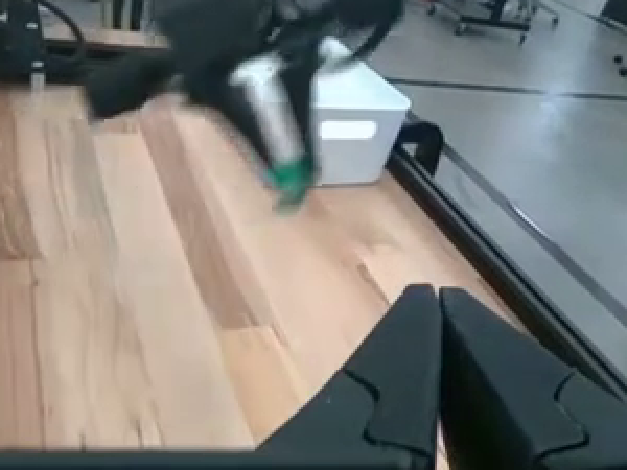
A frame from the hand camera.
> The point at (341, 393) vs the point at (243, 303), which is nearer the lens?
point at (341, 393)
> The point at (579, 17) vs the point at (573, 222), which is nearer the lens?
point at (573, 222)
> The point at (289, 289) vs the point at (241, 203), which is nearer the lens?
point at (289, 289)
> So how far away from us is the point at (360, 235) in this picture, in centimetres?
55.9
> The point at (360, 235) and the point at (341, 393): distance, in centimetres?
49.0
